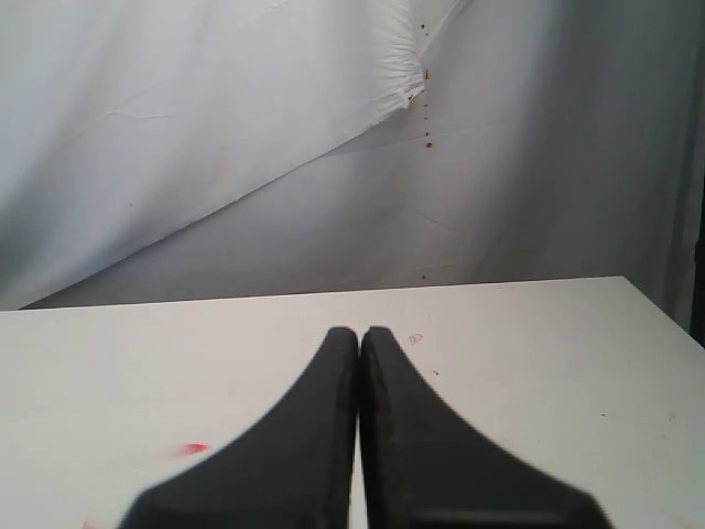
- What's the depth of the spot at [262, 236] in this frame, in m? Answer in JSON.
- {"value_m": 0.910}
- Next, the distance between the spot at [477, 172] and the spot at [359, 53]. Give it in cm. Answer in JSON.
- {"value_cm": 27.4}
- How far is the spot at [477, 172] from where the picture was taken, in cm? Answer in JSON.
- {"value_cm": 89.7}
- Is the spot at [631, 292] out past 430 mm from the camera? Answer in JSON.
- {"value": true}
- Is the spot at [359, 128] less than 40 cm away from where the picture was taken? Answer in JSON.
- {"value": false}
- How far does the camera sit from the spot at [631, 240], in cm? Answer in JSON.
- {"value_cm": 97.1}
